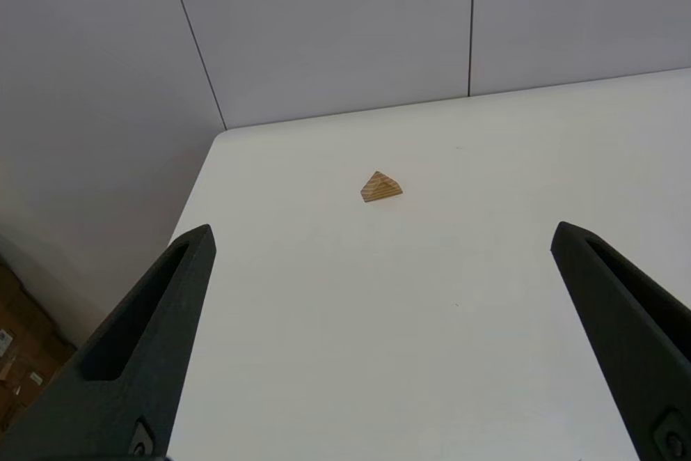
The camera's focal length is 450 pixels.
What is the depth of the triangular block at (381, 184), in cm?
55.6
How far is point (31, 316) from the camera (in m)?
1.05
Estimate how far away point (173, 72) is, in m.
0.67
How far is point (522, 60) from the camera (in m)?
0.67
